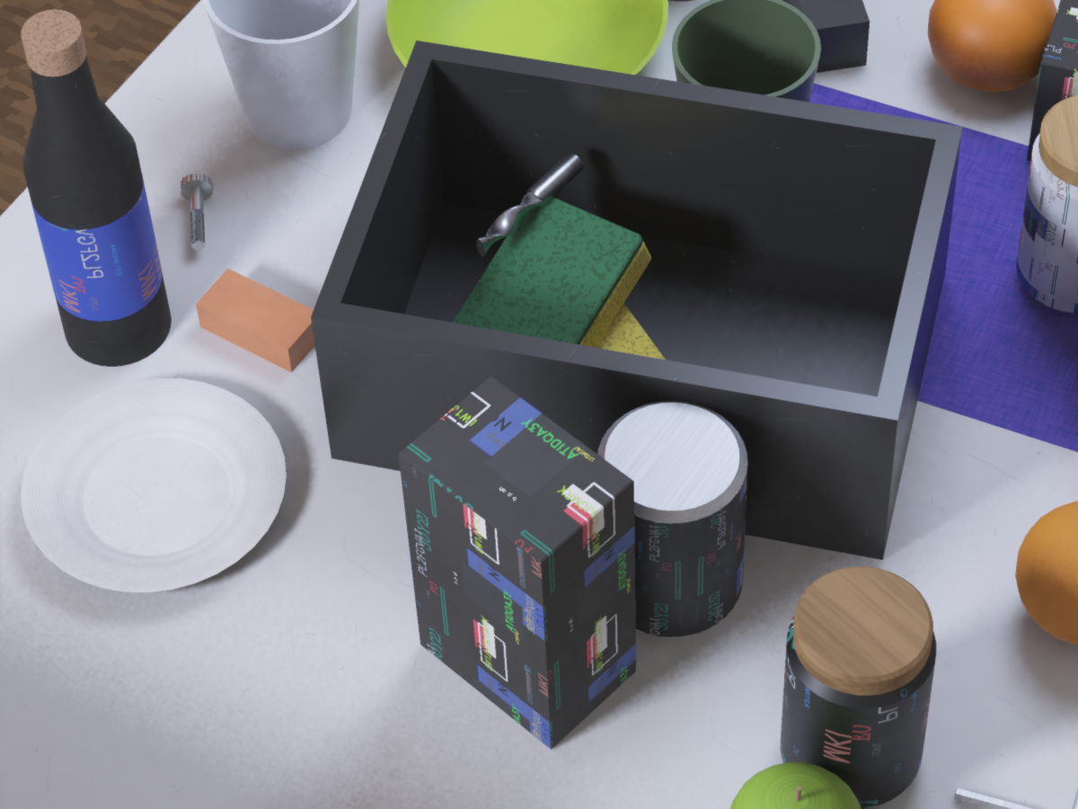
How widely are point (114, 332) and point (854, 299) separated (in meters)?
0.409

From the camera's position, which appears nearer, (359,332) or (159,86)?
(359,332)

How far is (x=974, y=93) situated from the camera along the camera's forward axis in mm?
1744

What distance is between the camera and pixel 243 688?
4.946 feet

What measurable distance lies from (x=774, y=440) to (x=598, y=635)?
136 mm

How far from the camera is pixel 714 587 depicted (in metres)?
1.488

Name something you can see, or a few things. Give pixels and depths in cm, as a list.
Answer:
- jar (860,680): 136.1 cm
- box (522,560): 136.2 cm

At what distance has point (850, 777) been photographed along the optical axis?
142.3cm

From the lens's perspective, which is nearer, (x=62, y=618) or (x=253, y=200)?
(x=62, y=618)

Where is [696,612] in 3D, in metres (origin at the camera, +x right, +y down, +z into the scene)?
(0.080, 0.105, 1.498)

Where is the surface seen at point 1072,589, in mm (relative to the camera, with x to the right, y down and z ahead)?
(263, 91, 1461)

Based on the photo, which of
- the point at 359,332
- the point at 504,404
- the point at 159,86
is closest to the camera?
the point at 504,404

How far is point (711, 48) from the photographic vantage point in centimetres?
166.6

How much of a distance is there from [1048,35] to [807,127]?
0.207 meters

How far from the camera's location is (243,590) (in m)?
1.544

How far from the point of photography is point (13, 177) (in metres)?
2.853

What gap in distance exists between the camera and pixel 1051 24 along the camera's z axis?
5.596ft

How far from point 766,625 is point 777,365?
16.8 centimetres
